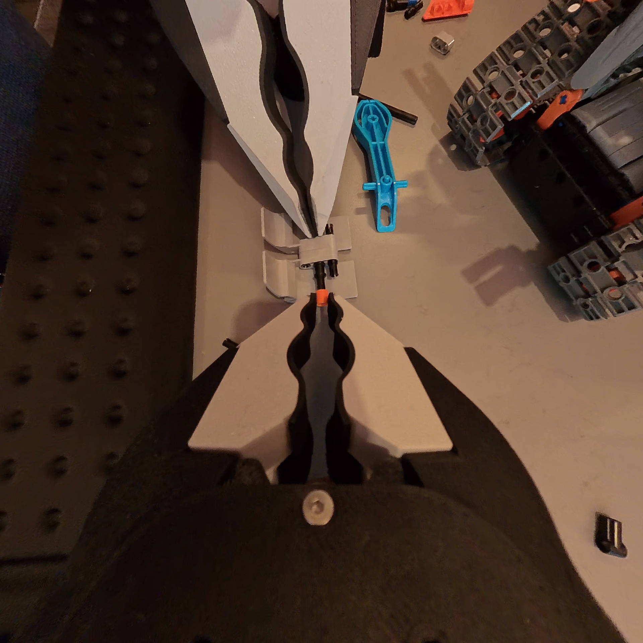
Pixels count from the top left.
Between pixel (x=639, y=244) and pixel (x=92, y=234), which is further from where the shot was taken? pixel (x=92, y=234)
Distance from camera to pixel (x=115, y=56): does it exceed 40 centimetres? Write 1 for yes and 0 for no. 0
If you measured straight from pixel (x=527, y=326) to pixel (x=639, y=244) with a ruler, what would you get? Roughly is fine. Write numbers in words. seven centimetres
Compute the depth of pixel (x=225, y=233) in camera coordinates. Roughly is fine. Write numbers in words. seventeen centimetres
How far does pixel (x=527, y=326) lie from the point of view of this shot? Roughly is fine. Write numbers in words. sixteen centimetres
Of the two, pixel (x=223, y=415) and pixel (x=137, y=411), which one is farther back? pixel (x=137, y=411)
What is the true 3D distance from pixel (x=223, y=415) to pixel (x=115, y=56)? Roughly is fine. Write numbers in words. twenty-five centimetres
